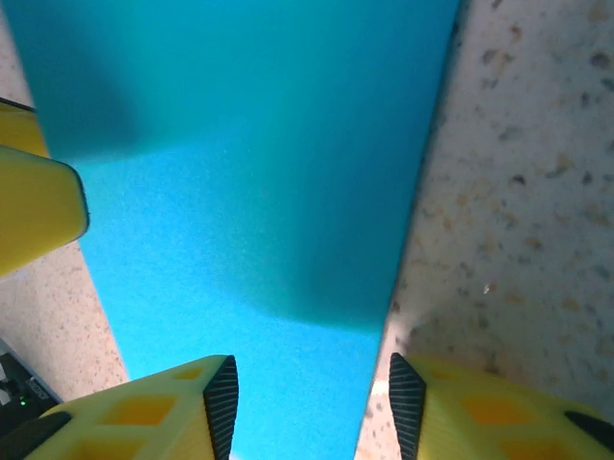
> Report the depth value at point 302,356. Measure in cm.
11.4
> Report the depth value at point 102,358. Measure in cm.
24.2
> Report the depth value at point 178,20. Measure in cm.
9.5
